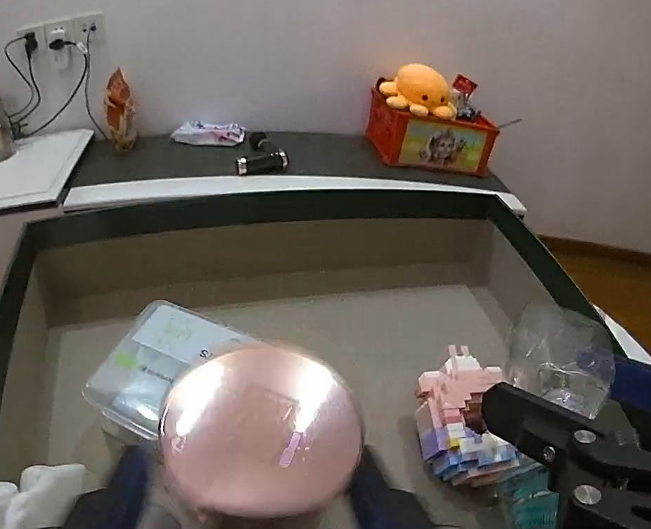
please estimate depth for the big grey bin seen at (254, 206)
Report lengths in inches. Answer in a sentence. It's about 8.7 inches away.
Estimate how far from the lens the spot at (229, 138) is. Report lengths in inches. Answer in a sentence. The spot at (229, 138) sits about 42.8 inches away.
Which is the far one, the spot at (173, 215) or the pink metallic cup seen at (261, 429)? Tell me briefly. Probably the spot at (173, 215).
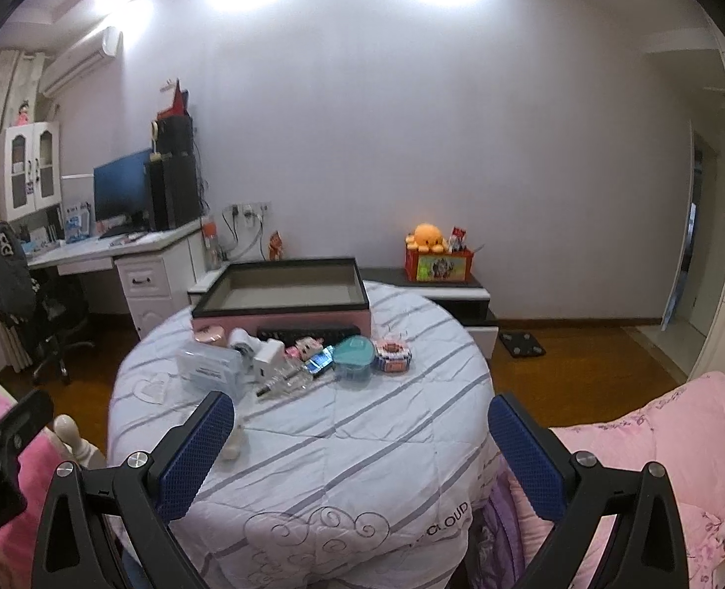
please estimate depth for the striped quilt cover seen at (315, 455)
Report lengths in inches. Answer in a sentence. It's about 10.3 inches away.
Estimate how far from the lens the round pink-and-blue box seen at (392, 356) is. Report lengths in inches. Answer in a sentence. The round pink-and-blue box seen at (392, 356) sits about 15.2 inches away.
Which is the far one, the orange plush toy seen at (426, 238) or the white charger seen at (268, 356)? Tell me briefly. Probably the orange plush toy.
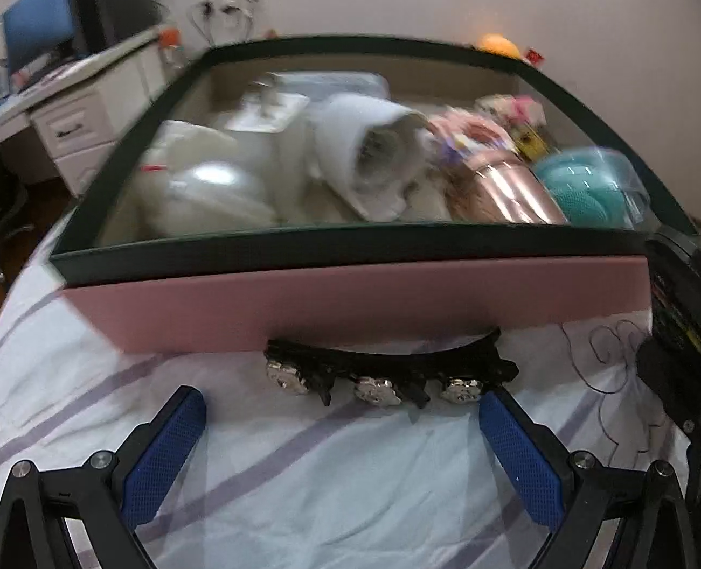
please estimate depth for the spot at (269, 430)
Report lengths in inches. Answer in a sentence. It's about 4.0 inches away.
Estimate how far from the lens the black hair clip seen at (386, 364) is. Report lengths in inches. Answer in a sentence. The black hair clip seen at (386, 364) sits about 4.3 inches away.
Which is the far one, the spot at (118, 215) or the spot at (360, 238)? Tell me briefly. Probably the spot at (118, 215).
